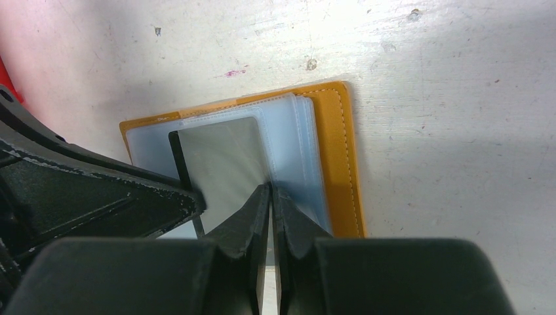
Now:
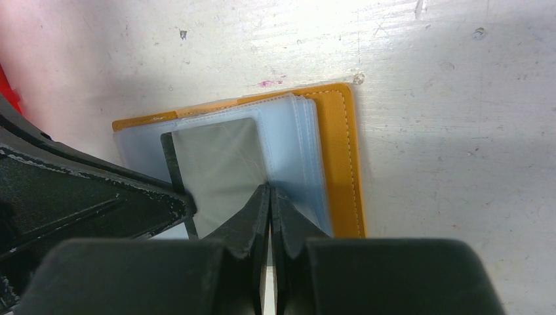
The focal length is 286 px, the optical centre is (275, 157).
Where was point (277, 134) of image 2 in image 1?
moved
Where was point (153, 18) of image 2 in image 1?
[131, 17]
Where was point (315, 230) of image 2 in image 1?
on the gripper
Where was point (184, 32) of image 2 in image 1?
[159, 29]
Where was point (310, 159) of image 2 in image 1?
moved
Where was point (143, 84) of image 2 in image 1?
[127, 80]
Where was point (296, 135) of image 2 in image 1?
moved
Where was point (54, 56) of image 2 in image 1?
[50, 58]
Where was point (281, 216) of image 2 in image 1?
on the gripper
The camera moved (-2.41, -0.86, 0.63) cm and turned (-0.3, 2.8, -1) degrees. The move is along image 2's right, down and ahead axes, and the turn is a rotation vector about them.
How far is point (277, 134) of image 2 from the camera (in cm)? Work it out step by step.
In image 1: it moved, so can't triangulate
Depth: about 13.8 cm
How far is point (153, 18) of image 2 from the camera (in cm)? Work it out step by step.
In image 1: (131, 17)
Lens distortion: small
Corrected for the turn = (131, 17) rotated by (0.3, -2.8, 1) degrees = (115, 9)
Disparity in x = 115 - 153 = -38 px
Pixels from centre = 115 - 275 = -160 px
Depth = (focal length * move right - pixels from centre * move ahead) / disparity = (286 * (-2.41) - (-160) * 0.63) / (-38) = (-689.26 - (-100.8)) / (-38) = -588.46 / (-38) = 15.5 cm
